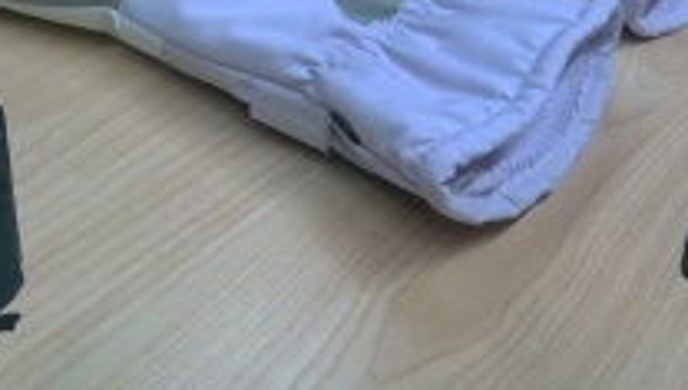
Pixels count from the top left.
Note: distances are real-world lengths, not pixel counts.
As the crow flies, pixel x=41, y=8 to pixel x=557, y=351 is 20.3 cm.
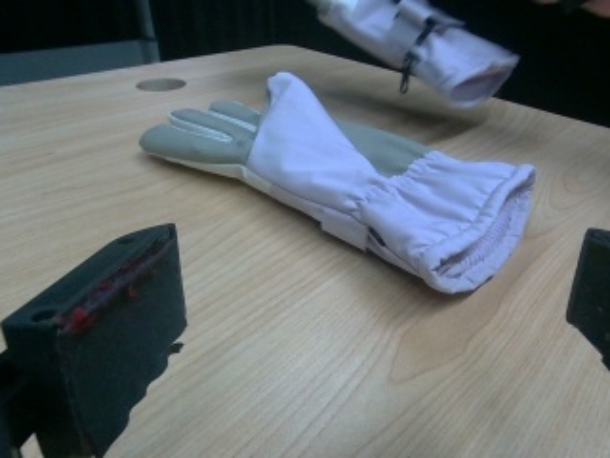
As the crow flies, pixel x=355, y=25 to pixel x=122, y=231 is 25.1 cm.
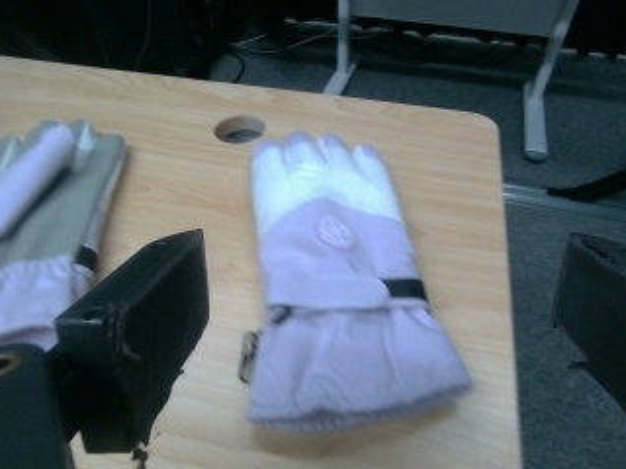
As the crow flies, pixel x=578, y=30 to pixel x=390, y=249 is 198.7 cm.
